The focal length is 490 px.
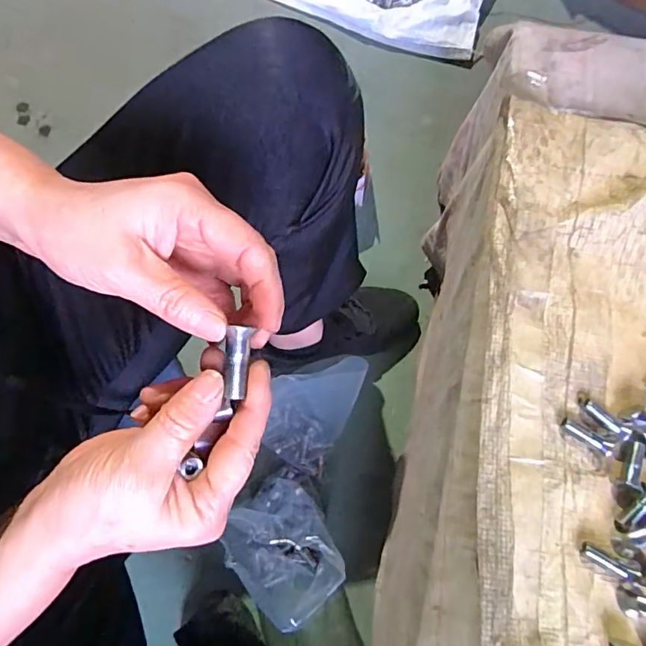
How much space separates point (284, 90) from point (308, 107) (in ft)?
0.058

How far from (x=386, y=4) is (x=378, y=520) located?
2.833 feet

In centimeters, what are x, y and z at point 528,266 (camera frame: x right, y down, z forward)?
(16.3, -4.4, 38.4)

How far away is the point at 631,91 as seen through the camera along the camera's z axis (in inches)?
18.02

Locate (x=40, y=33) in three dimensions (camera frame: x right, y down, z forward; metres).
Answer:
(-0.528, -0.542, 0.907)

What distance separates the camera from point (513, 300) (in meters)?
0.380

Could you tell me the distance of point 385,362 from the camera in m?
0.689

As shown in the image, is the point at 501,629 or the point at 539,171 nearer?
the point at 501,629

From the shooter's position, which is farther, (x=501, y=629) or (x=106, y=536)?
(x=501, y=629)

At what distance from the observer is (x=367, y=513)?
2.180 ft

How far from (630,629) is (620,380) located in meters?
0.171

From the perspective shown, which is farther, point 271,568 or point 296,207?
point 271,568

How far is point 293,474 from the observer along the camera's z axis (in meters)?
0.631

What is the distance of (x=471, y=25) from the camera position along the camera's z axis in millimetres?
841

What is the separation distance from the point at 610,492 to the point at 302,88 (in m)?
0.356

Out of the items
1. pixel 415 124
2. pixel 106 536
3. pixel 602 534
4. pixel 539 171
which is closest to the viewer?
pixel 106 536

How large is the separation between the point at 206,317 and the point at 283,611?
375 mm

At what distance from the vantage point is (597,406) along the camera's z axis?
1.181 ft

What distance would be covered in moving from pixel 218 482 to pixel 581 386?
0.285 meters

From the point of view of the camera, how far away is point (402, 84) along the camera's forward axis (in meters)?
0.823

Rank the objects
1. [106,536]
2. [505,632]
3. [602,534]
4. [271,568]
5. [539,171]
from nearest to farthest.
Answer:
[106,536], [505,632], [602,534], [539,171], [271,568]

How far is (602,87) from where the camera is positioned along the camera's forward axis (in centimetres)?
45.6

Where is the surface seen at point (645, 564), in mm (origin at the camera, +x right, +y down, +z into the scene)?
(227, 170, 341)
